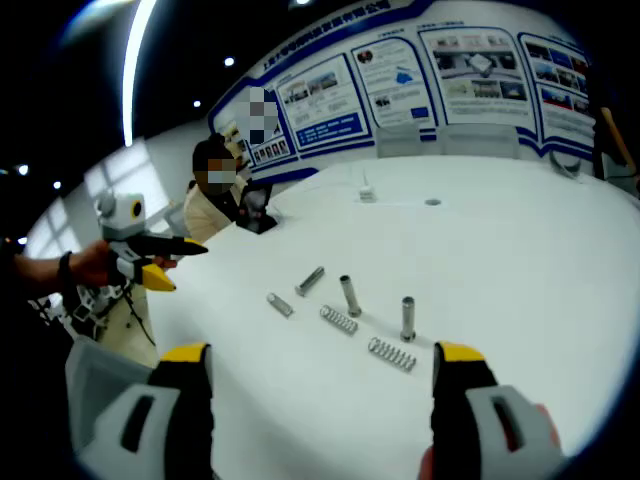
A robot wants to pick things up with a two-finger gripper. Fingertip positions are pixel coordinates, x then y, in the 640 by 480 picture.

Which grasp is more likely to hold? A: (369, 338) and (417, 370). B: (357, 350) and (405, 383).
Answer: A

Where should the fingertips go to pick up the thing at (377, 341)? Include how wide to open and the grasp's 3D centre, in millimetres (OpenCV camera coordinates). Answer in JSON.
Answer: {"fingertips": [[366, 339], [421, 367]], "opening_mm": 69, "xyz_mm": [69, 105, 181]}

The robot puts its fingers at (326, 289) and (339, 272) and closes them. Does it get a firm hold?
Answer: No

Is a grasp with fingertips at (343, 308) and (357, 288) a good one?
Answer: Yes

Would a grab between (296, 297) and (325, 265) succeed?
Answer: Yes

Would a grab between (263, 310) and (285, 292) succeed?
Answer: Yes

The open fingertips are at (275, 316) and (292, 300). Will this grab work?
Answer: Yes

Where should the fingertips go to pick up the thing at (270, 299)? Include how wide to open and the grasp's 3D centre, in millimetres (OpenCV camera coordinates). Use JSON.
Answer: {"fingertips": [[270, 313], [288, 297]], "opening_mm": 36, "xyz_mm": [-63, 84, 294]}

